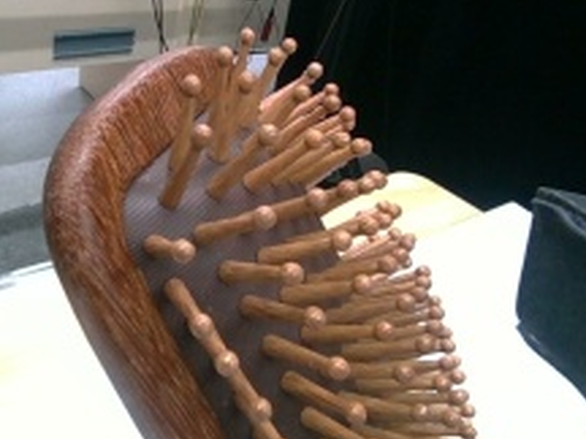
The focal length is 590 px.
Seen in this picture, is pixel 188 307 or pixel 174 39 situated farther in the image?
pixel 174 39

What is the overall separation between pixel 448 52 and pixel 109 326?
1.453m

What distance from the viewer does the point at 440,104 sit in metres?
1.463

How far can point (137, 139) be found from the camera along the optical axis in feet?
0.235

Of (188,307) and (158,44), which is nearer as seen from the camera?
(188,307)

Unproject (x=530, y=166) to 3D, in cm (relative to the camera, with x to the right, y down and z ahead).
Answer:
(48.7, -11.5, 134.1)

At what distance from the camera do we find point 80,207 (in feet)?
0.230

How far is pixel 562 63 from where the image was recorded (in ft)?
4.076

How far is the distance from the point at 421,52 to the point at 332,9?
0.897 ft

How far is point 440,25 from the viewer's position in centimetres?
142.2

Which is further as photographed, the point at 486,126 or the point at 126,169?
the point at 486,126

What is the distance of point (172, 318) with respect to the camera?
6.9cm

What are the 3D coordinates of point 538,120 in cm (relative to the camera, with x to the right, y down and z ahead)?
(49.3, -20.6, 130.5)

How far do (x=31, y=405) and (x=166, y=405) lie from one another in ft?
0.760

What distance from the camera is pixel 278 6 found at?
1590 millimetres

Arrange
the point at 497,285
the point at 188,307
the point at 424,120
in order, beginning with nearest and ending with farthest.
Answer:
the point at 188,307 → the point at 497,285 → the point at 424,120

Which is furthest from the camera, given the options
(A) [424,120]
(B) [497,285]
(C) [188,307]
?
(A) [424,120]

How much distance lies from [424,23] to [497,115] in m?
0.274

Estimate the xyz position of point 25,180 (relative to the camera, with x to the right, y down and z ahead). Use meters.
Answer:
(-0.683, -0.098, 1.415)

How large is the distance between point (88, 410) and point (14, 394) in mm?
37

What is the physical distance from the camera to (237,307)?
74 mm

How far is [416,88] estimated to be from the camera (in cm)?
150.9

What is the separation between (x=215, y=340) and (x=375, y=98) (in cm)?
147.2
